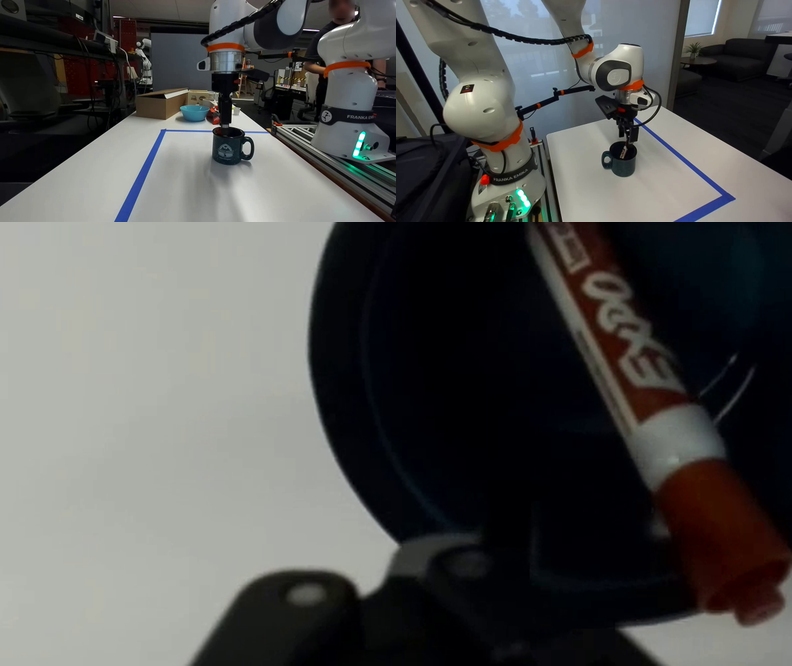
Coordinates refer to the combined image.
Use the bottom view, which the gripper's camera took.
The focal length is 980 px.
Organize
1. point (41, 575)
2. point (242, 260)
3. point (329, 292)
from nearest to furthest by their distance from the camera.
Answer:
point (329, 292) → point (242, 260) → point (41, 575)

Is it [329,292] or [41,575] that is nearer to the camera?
[329,292]

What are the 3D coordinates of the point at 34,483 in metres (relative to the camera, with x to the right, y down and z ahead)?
(-0.103, 0.011, 0.307)

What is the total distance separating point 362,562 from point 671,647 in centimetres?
9.5

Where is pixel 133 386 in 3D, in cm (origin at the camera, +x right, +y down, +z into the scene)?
(-7.2, -1.7, 29.0)

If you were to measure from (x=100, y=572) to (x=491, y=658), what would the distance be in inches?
9.22

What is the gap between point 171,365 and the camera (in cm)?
28.5

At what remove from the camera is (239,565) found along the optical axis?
0.304m

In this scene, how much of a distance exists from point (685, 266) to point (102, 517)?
18.5cm

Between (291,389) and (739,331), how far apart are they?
12.3 cm

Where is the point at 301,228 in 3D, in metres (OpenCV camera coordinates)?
(-0.024, -0.058, 0.264)

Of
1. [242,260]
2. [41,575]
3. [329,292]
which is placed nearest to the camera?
[329,292]

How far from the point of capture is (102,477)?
0.990 feet

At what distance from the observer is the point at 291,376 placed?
279 mm

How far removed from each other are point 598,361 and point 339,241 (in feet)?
0.182

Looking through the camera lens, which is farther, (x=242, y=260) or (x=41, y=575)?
(x=41, y=575)

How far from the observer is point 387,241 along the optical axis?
16.9 cm

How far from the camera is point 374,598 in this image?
126 millimetres

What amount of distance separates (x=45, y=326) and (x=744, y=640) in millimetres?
219

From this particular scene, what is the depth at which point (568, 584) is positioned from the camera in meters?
0.185

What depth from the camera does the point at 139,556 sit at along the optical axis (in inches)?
12.16

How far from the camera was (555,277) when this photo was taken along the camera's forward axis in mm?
201
